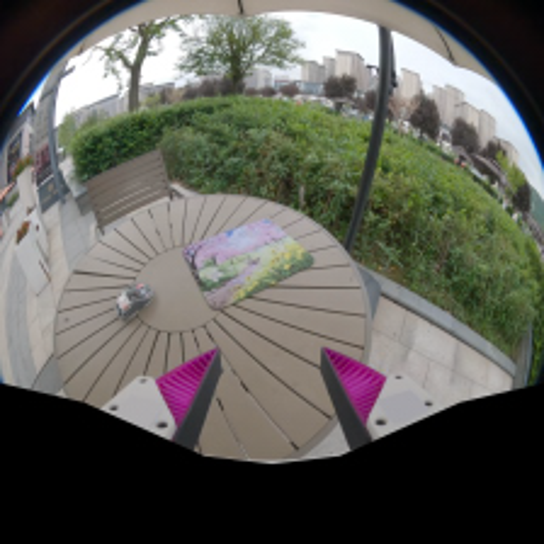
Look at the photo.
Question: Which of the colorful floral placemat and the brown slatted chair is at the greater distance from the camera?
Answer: The brown slatted chair.

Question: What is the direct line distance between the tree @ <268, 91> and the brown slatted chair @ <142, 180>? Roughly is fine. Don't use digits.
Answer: Five hundred fifteen centimetres.

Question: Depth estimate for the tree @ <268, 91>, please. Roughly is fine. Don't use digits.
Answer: Three hundred ninety-five centimetres.

